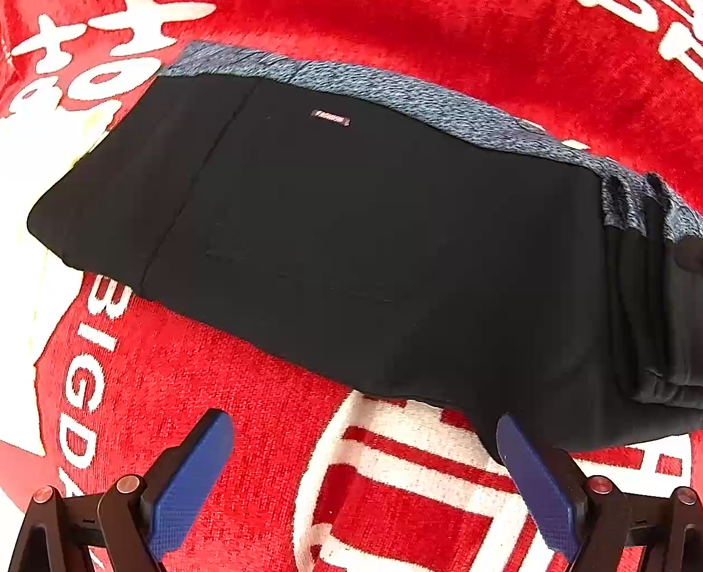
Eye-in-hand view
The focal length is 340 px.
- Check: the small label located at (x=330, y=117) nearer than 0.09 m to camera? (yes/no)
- No
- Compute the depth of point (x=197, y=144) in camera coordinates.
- 17.2 cm
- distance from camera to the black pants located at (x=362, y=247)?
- 17.2 cm
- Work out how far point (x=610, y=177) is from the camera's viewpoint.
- 18.0 cm
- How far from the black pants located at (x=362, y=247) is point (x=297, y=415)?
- 9.3 cm
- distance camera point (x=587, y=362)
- 14.6 cm
